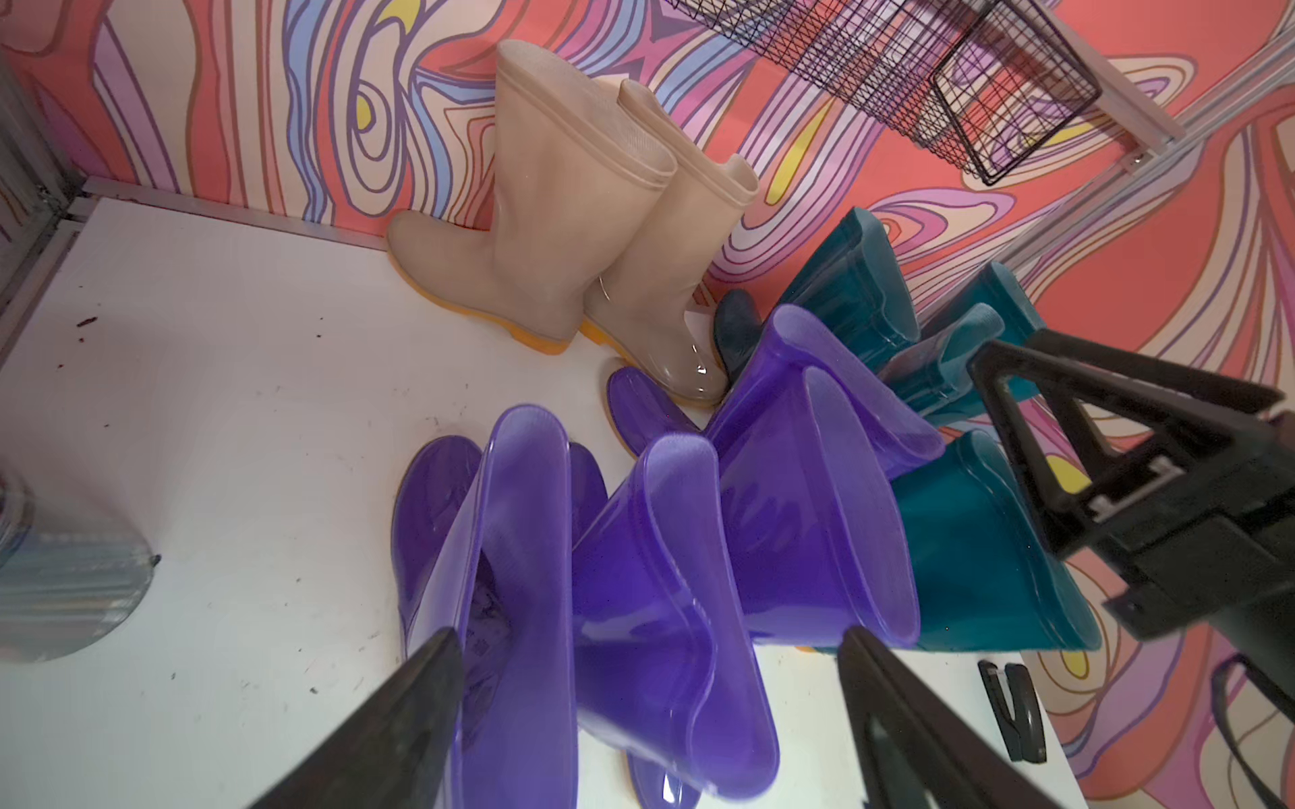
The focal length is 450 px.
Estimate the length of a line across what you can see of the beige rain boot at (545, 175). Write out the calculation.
Real span ≈ 27.3 cm
Endpoints: (463, 313), (598, 89)
Span in pixels = √((598 - 463)² + (313 - 89)²) = 262 px
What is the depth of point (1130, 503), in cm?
15.5
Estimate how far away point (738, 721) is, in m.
0.196
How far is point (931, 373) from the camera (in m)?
0.411
